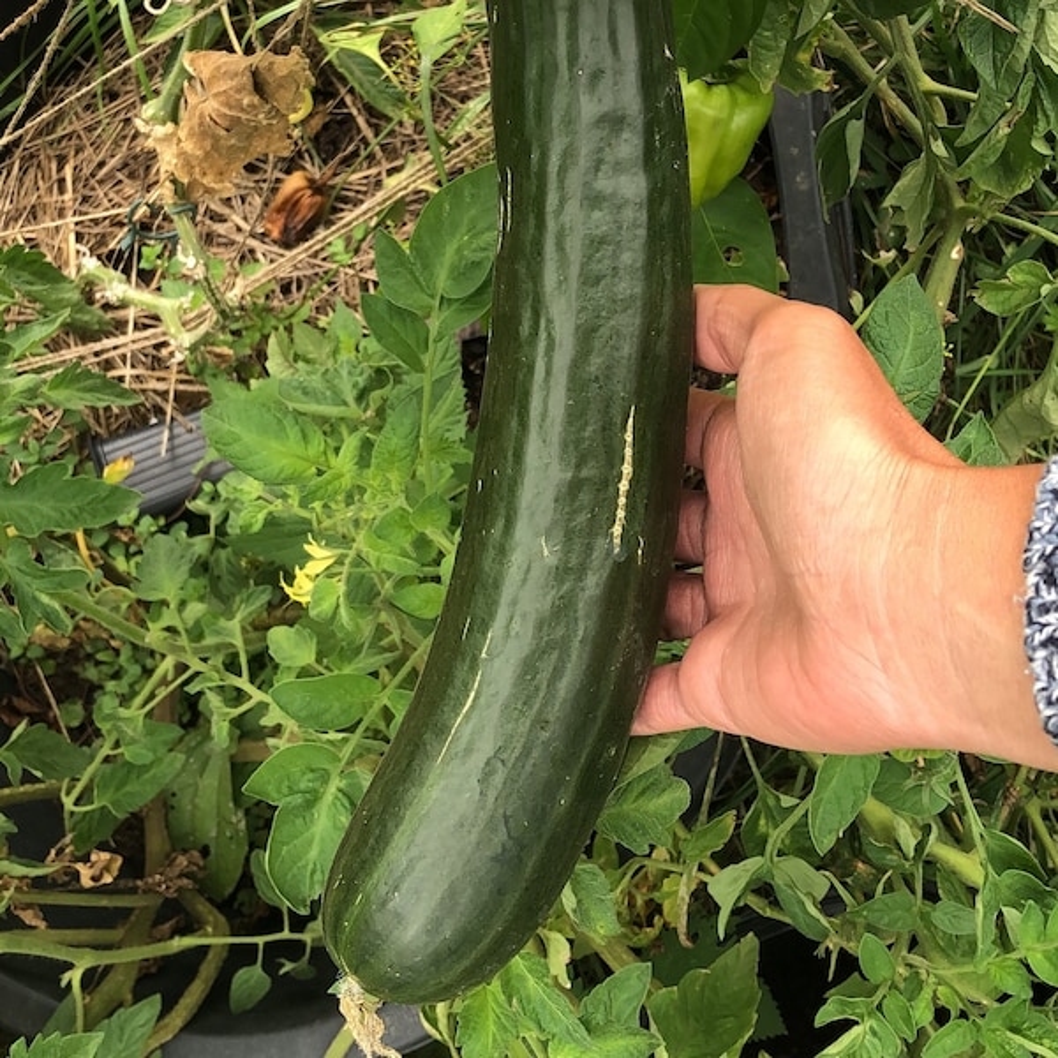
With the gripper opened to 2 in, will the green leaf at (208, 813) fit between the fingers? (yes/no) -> Yes.
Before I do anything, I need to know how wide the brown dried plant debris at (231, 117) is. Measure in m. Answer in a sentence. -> The width of the brown dried plant debris at (231, 117) is 0.062 m.
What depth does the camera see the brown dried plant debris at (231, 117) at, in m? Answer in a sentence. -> Measured from the camera, the brown dried plant debris at (231, 117) is 0.811 m away.
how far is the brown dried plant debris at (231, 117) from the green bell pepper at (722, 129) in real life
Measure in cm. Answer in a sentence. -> Going straight from the green bell pepper at (722, 129) to the brown dried plant debris at (231, 117) covers 23.6 cm.
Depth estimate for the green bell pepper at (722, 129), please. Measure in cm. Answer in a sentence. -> The green bell pepper at (722, 129) is at a depth of 76.5 cm.
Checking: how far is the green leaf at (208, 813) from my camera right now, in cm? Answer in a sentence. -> The green leaf at (208, 813) sits 82.4 cm from the camera.
